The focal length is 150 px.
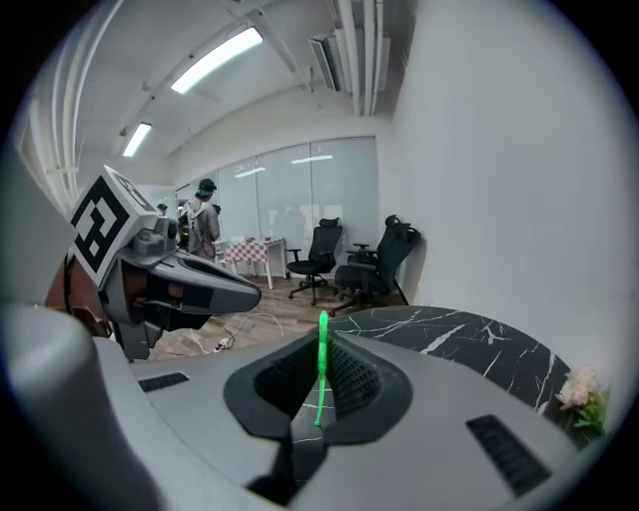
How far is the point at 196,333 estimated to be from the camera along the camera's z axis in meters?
1.40

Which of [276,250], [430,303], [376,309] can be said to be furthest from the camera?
[276,250]

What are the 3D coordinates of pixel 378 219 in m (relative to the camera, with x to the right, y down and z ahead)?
(0.946, -0.638, 2.400)

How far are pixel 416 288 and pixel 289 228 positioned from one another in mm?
2297

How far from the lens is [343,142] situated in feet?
7.19

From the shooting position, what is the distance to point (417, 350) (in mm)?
292

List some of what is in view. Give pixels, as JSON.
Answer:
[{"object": "thin green star stick", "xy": [321, 378]}]

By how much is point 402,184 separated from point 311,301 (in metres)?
2.10

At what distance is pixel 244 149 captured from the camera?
251.6cm

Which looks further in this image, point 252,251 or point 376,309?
point 252,251

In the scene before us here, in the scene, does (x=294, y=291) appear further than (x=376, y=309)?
Yes

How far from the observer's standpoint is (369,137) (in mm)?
2085

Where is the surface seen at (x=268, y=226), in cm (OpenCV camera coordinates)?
(-107.7, -61.5, 285.3)

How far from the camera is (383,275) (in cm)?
153.0

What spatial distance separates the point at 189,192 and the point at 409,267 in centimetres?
512.9

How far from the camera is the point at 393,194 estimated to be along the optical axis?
7.257 feet

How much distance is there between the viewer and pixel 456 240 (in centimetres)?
74.8

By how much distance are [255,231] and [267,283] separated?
3.650ft
